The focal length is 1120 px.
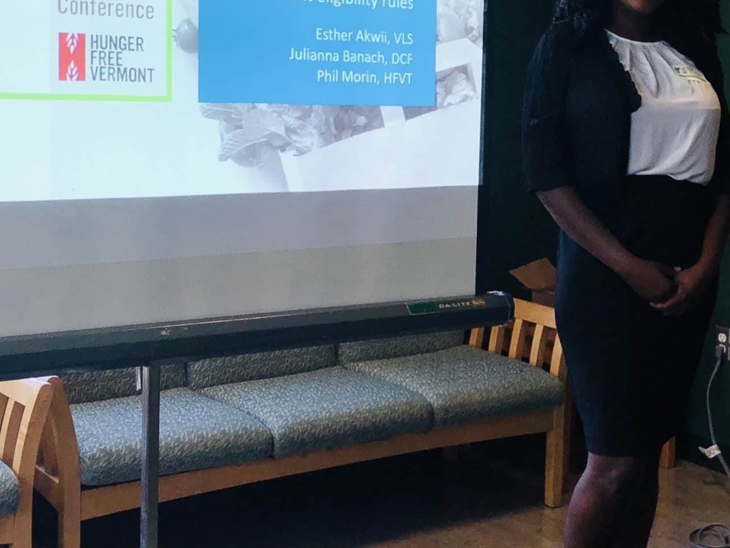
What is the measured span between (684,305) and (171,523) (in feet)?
6.01

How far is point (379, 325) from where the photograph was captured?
2.03 metres

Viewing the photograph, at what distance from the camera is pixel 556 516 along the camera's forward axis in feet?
11.3

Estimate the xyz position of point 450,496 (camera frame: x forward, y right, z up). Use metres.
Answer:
(3.61, 0.28, -0.70)

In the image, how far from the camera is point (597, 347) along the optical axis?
2111 mm

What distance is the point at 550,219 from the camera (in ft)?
14.0

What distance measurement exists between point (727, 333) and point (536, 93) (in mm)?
2031

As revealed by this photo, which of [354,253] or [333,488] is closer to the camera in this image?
[354,253]

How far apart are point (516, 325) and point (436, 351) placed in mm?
283

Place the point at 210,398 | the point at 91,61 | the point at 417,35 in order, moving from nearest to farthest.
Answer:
1. the point at 91,61
2. the point at 417,35
3. the point at 210,398

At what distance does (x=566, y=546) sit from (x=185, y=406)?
1249 millimetres

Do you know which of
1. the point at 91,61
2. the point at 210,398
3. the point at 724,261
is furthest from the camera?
the point at 724,261

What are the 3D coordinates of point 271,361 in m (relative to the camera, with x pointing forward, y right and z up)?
(3.52, -0.28, -0.26)

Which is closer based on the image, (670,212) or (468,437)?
(670,212)

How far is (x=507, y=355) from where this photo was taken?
3799mm

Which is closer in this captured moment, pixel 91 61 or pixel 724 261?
pixel 91 61

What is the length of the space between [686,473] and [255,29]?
258 cm

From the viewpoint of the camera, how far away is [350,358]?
3.70 m

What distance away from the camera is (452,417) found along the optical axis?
128 inches

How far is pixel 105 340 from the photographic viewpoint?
5.86ft

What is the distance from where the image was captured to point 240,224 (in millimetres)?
1913

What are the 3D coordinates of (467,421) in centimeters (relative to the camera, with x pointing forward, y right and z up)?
(331, 30, -43)

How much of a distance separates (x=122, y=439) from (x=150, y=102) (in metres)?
1.24
